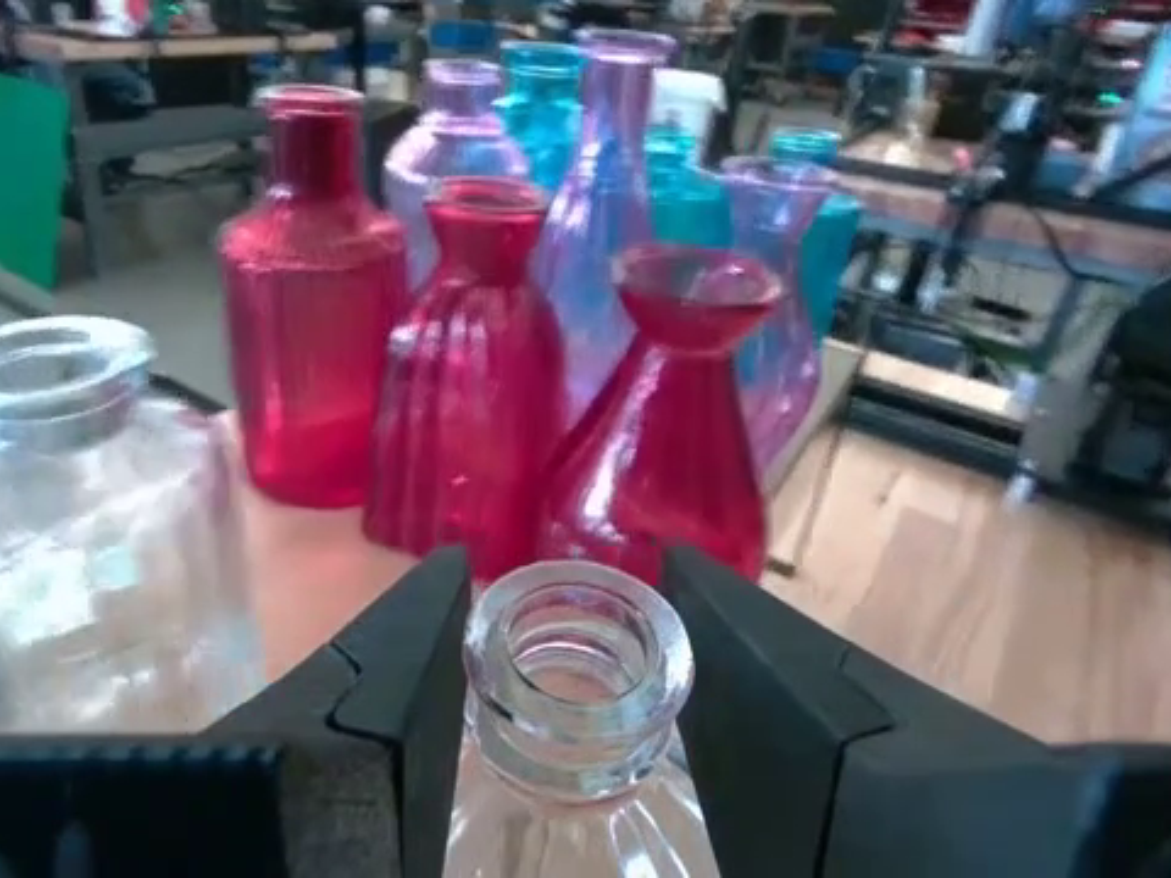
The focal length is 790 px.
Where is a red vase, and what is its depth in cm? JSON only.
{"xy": [313, 257], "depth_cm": 23.0}
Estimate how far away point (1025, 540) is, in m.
0.532
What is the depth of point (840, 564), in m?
0.497
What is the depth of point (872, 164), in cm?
167.3
